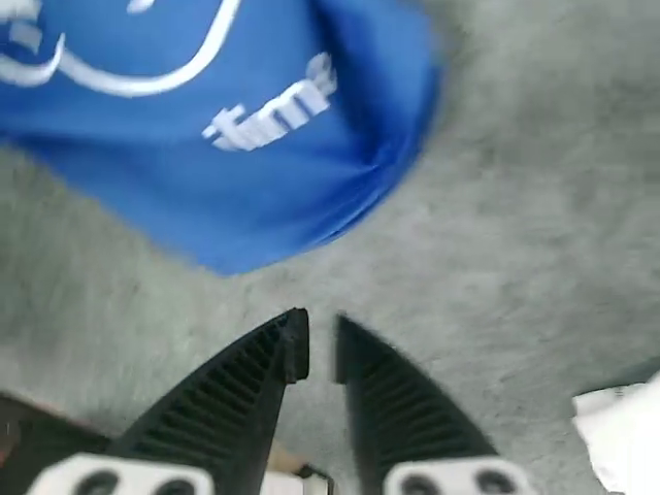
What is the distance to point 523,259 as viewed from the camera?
0.22 metres

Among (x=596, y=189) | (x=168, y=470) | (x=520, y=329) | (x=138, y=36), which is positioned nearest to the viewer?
(x=168, y=470)

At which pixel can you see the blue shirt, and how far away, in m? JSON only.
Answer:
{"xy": [206, 124], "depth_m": 0.191}

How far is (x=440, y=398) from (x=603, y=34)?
0.16 m

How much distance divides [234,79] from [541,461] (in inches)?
10.50

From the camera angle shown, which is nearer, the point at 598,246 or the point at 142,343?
the point at 598,246

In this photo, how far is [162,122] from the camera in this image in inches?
7.53

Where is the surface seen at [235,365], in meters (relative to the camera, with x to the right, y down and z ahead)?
(-0.024, 0.027, 0.106)

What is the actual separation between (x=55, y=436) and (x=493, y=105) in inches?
11.39

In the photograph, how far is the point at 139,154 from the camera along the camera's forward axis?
199mm

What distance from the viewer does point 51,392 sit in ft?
0.85

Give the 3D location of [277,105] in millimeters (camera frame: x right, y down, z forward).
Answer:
(-25, -57, 186)

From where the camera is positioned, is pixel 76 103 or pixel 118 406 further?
pixel 118 406

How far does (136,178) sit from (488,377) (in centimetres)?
20.0

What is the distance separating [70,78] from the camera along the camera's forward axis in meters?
0.19

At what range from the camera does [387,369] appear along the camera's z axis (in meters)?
0.11

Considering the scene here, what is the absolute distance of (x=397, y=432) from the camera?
0.09m

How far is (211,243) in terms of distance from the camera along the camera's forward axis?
214 mm
